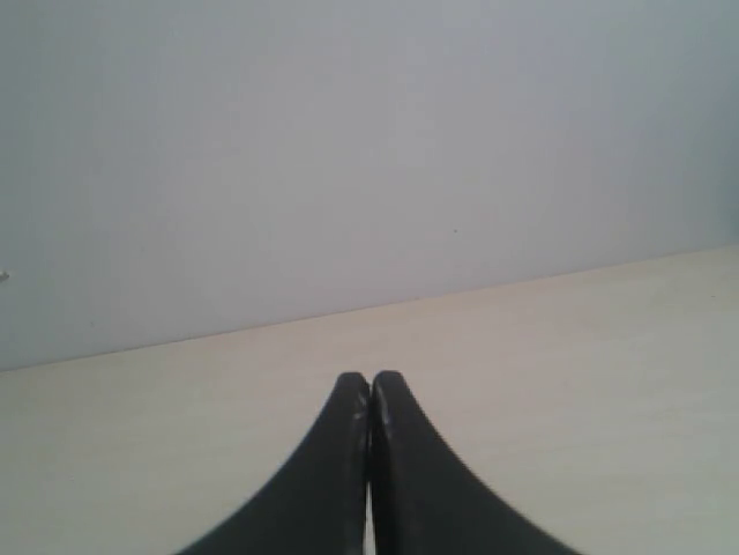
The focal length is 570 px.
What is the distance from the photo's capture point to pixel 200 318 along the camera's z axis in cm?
69.3

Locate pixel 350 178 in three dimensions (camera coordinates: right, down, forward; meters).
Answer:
(-0.019, -0.082, 0.624)

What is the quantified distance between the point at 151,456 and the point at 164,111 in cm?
33.7

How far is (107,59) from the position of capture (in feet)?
1.86

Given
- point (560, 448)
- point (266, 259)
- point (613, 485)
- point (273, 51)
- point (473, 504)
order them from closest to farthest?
point (473, 504) < point (613, 485) < point (560, 448) < point (273, 51) < point (266, 259)

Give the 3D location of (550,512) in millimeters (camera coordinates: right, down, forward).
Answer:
(118, 167, 370)

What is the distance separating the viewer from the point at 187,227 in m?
0.65

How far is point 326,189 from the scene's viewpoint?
0.63 m

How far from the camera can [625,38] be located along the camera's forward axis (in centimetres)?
56.5

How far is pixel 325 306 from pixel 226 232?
0.479ft

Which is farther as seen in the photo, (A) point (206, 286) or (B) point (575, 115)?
(A) point (206, 286)

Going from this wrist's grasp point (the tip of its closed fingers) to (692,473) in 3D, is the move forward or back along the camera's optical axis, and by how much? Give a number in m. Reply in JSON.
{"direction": "forward", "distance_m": 0.260}

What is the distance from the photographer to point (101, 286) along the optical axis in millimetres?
673

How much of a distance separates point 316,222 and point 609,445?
14.58 inches

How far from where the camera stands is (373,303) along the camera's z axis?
690 millimetres

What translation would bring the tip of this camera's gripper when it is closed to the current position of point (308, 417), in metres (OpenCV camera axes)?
(-0.052, 0.115, 0.391)

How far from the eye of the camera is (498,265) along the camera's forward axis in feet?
2.20

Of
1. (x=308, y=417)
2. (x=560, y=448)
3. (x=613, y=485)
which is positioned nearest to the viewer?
(x=613, y=485)

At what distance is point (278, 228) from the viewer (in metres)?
0.65

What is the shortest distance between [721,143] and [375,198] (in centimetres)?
37.2

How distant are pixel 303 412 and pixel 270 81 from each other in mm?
327

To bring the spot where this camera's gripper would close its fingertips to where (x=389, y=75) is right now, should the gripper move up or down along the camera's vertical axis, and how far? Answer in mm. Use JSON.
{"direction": "up", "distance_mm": 212}

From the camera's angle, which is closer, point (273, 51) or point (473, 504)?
point (473, 504)

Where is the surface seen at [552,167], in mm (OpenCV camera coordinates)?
(201, -94, 620)

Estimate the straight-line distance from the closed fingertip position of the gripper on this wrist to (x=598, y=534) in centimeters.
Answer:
30.2

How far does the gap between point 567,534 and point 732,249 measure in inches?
18.92

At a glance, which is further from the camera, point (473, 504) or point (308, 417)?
point (308, 417)
